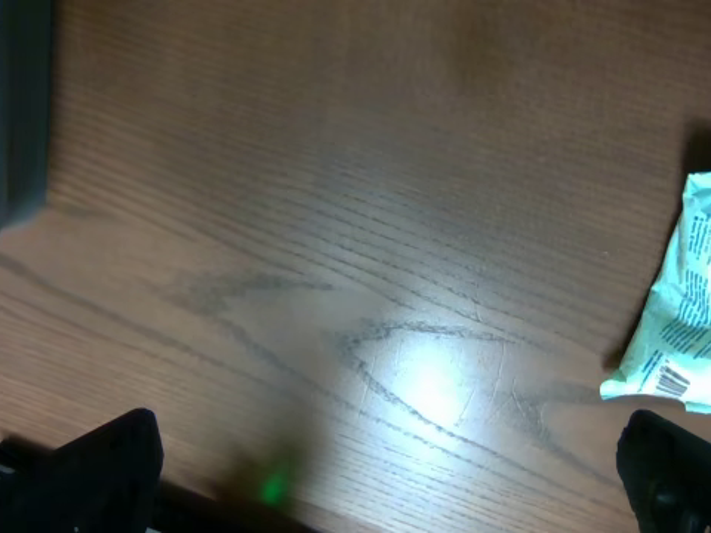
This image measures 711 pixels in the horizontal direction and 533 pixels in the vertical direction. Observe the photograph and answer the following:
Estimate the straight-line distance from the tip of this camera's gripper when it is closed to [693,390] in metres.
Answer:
0.19

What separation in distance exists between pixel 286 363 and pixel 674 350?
215mm

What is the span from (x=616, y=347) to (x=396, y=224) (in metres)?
0.14

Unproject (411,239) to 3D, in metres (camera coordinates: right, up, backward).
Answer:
(0.031, 0.015, -0.264)

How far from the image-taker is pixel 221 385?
326 millimetres

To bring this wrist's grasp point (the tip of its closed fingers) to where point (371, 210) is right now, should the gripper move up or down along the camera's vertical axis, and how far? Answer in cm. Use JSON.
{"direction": "up", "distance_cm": 6.4}

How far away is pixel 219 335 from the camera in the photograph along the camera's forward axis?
12.37 inches

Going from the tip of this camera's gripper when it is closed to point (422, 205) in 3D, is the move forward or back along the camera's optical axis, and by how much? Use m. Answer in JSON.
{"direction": "forward", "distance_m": 0.161}

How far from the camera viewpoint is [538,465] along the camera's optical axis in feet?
0.93

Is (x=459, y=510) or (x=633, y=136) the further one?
(x=459, y=510)

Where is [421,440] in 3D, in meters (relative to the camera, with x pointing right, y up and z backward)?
(0.042, -0.110, -0.300)

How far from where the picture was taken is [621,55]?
21.3 cm

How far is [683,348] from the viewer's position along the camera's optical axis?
0.687ft

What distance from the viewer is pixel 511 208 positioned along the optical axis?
245 mm

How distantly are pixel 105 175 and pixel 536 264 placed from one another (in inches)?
10.16

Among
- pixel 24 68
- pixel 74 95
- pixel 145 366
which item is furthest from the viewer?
pixel 145 366

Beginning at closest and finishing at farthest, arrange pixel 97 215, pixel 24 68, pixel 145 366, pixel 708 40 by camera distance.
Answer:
pixel 708 40 → pixel 24 68 → pixel 97 215 → pixel 145 366

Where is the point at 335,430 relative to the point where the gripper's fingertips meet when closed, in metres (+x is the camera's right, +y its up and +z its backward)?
(-0.018, -0.072, -0.219)

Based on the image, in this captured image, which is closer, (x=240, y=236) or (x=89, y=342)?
(x=240, y=236)

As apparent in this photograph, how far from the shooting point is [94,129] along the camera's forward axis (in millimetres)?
293

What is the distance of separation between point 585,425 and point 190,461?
0.27 meters

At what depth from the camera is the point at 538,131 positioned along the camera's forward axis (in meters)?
0.23

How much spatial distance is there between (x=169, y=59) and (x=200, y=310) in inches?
5.80

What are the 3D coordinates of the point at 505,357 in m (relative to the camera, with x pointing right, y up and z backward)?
(0.086, -0.052, -0.270)

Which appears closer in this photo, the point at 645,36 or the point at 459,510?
the point at 645,36

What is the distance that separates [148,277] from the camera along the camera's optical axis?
1.032ft

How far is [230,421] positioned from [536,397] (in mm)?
202
